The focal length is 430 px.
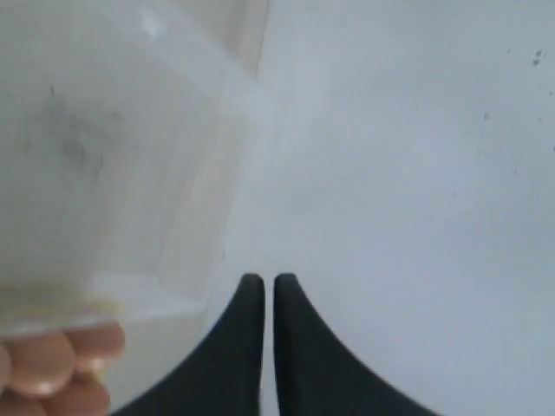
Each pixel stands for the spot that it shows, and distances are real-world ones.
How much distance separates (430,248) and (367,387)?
1.294 feet

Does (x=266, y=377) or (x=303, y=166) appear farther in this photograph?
(x=303, y=166)

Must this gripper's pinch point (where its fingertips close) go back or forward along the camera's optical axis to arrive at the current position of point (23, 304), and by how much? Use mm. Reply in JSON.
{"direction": "forward", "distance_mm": 173}

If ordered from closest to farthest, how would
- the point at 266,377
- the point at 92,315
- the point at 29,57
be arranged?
the point at 266,377 → the point at 29,57 → the point at 92,315

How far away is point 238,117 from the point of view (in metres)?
0.514

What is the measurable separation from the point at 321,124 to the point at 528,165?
21.8cm

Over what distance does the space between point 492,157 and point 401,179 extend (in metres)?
0.088

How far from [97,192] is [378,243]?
283mm

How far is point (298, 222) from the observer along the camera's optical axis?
0.506 meters

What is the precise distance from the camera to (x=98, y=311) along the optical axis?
359mm

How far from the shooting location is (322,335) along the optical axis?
0.084 meters

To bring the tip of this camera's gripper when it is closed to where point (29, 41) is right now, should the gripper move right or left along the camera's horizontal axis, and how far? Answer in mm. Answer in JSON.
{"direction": "left", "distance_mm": 153}

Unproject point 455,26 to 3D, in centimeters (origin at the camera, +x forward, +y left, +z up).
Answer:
(45.6, -19.0, 17.2)

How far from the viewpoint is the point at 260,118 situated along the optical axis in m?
0.548

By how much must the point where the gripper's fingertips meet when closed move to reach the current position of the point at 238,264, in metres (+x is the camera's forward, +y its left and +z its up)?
(0.415, 0.046, -0.063)

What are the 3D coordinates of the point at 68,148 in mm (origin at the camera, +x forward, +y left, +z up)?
(304, 146, 28)

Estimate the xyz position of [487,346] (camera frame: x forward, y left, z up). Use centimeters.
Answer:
(40.0, -19.6, -14.6)

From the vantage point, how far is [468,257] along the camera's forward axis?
41.7 cm

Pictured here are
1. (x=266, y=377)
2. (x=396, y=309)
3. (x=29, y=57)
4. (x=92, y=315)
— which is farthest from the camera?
(x=396, y=309)

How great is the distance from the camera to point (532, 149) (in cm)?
41.1

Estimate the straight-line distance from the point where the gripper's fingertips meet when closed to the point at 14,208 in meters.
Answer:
0.227

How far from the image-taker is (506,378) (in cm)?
38.9

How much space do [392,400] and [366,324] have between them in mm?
412

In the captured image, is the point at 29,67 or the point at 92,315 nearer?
the point at 29,67

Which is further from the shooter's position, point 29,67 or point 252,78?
point 252,78

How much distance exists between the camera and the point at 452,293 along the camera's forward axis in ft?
1.375

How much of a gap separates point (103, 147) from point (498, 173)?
1.180ft
